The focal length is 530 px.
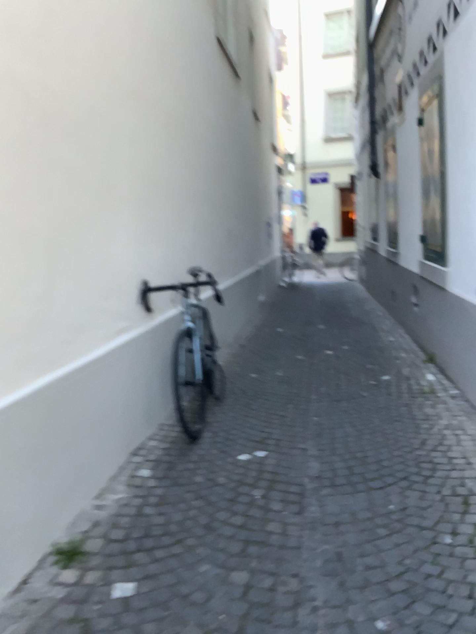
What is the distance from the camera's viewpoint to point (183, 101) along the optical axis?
454cm

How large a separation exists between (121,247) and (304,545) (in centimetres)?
190

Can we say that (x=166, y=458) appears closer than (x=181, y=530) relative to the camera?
No

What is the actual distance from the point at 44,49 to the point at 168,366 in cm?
213

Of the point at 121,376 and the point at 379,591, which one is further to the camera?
the point at 121,376

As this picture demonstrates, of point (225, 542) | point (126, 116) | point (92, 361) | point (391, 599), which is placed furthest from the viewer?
point (126, 116)

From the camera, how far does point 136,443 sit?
3.17 meters

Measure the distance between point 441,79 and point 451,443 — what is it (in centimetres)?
269

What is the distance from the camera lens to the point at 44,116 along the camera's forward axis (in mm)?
2264

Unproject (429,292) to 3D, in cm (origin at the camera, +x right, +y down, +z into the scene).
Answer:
(171, -16, 473)

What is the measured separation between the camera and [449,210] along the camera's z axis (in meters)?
4.09

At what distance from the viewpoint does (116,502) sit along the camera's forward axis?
251 cm

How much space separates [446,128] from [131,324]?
274 cm

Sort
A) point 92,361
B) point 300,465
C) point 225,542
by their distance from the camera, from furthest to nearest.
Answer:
point 300,465 → point 92,361 → point 225,542

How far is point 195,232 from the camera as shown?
193 inches

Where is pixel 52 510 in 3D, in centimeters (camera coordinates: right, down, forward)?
(-76, 83, 219)

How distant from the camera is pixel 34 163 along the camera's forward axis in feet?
7.15

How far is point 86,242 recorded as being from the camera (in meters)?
2.67

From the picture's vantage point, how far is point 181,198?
4.45 metres

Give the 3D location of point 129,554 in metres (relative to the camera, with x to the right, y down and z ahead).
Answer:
(-0.43, 0.98, 2.12)

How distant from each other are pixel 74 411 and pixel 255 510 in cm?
95

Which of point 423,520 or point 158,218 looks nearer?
point 423,520

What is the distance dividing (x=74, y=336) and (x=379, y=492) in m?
1.64
